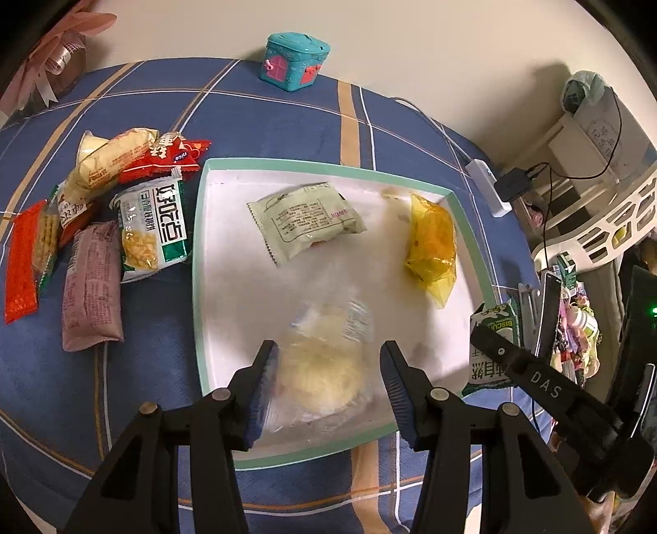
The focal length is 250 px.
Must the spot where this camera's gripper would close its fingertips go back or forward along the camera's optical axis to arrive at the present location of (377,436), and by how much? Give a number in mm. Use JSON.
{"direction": "forward", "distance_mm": 19}

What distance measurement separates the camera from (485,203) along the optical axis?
382mm

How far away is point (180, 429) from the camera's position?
2.43 inches

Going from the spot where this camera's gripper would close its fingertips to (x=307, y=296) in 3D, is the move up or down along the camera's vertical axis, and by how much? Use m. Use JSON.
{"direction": "up", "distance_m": 0.023}

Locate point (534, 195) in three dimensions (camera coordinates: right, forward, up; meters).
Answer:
(0.683, 0.586, 0.286)

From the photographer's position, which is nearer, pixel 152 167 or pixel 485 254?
pixel 152 167

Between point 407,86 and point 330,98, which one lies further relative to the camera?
point 407,86

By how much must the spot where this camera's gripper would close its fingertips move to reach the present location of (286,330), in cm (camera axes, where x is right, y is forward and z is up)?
(-3.1, 5.4, -0.1)

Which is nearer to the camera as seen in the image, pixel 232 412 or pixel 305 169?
pixel 232 412

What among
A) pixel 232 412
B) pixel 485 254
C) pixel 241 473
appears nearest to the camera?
pixel 232 412

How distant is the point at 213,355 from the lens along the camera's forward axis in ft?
0.520

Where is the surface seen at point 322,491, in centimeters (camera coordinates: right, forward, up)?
(-0.4, 14.7, -16.3)

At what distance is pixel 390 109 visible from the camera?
38.0cm

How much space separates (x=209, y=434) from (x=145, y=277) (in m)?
0.141

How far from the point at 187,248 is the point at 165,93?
0.911 ft

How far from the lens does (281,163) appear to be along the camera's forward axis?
8.19 inches

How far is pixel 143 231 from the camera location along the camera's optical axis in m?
0.139

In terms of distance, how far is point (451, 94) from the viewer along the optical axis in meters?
0.379

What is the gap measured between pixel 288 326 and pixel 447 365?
0.543 feet

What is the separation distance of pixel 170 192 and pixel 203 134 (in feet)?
0.413

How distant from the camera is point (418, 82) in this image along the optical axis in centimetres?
36.5

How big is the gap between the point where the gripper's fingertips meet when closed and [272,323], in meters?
0.066

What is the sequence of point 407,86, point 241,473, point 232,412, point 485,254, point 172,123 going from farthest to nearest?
point 407,86
point 485,254
point 172,123
point 241,473
point 232,412

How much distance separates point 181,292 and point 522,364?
230 millimetres

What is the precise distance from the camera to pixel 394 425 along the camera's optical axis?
16.4 centimetres

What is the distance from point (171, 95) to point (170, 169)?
20.5 cm

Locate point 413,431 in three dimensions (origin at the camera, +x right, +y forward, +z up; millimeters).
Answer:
(27, 67, -48)
